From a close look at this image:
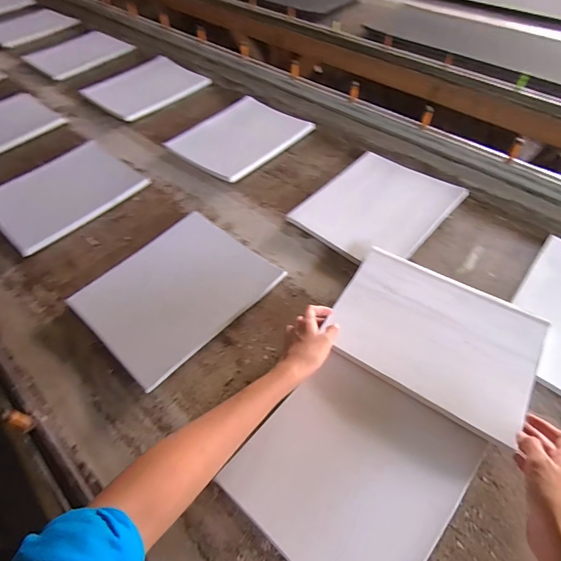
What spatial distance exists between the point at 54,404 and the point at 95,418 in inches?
2.66

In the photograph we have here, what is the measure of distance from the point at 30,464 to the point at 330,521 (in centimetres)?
35.5

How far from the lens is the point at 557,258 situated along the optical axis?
588 mm

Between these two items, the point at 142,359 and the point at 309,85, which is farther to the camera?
the point at 309,85

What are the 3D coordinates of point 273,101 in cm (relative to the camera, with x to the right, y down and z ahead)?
(-1.8, -48.0, 97.3)

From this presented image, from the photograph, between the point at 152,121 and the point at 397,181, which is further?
the point at 152,121

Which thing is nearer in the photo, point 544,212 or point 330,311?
point 330,311

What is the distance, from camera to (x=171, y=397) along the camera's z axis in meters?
0.500

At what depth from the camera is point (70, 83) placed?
108.4cm

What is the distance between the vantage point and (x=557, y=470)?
12.91 inches

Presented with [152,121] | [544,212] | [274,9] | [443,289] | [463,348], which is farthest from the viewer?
[274,9]

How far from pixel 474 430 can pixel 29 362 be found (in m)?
0.623

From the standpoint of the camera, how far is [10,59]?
1.307 meters

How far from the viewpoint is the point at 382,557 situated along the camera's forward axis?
373 millimetres

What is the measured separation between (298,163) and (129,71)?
66.5cm

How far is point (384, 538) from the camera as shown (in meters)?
0.383

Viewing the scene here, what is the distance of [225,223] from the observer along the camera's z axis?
0.698m

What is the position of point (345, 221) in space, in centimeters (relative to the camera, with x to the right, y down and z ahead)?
(11.9, -10.9, 66.6)

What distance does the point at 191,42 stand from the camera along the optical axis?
1.225 meters

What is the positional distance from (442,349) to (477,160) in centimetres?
47.5

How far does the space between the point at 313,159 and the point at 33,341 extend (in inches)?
24.90

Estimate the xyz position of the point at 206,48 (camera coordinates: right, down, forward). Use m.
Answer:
(-0.235, -0.732, 1.143)

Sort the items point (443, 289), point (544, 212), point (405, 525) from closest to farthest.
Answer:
point (405, 525) < point (443, 289) < point (544, 212)
